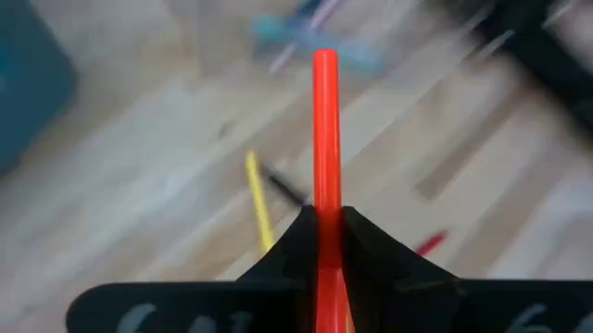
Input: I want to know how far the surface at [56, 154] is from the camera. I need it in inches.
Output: 10.1 inches.
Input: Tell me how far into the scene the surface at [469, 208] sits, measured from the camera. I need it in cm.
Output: 30.5 centimetres.
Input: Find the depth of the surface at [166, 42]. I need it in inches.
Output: 11.7 inches.
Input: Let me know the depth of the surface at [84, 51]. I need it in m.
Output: 0.281 metres.
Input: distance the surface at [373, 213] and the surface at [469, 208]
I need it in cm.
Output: 10.4 centimetres.
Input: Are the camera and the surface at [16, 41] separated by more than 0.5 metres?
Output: No.
